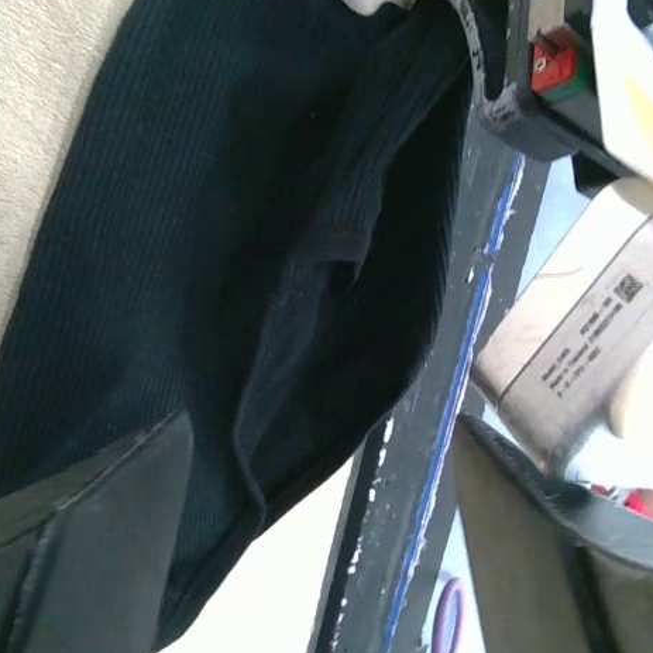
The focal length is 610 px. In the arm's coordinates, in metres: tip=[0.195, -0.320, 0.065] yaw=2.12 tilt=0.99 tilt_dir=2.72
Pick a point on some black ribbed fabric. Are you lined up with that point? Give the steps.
Black ribbed fabric: pixel (232, 289)
Spot straight below the gripper: (189, 369)
Error right in the picture ≈ 0.016 m
Error up in the picture ≈ 0.021 m
Picture right, in the arm's axes = (cos(yaw), sin(yaw)) = (cos(2.12), sin(2.12)) = (-0.522, 0.853)
Picture up, in the arm's axes = (-sin(yaw), cos(yaw)) = (-0.853, -0.522)
Move = error right × picture right + error up × picture up = 0.016 × (-0.522, 0.853) + 0.021 × (-0.853, -0.522) = (-0.026, 0.003) m
New position = tip + move = (0.195, -0.320) + (-0.026, 0.003) = (0.169, -0.317) m
Distance to move = √((-0.026)² + 0.003²) = 0.026 m
Lined up (within 0.02 m)? 0.026 ≥ 0.02, so no
